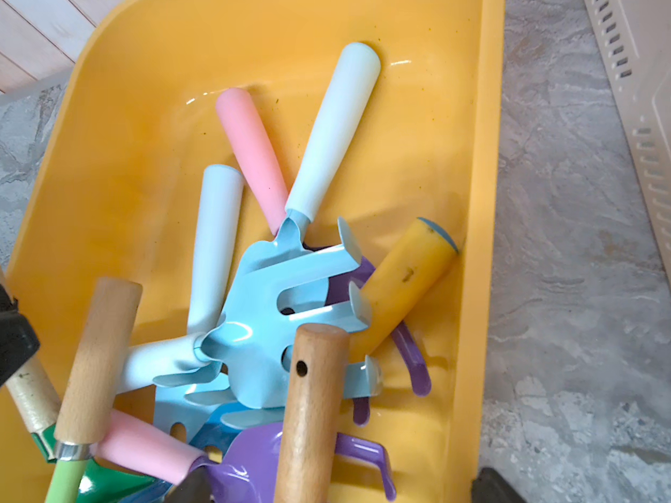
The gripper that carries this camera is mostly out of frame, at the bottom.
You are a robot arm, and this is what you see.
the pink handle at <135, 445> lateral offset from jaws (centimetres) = 10 to the left
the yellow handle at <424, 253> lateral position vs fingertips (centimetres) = 3 to the right
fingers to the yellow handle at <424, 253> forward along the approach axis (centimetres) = 8
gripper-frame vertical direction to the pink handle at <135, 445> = down
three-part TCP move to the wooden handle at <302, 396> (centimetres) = 1 to the left, 0 up, 3 forward
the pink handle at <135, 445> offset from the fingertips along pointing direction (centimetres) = 6
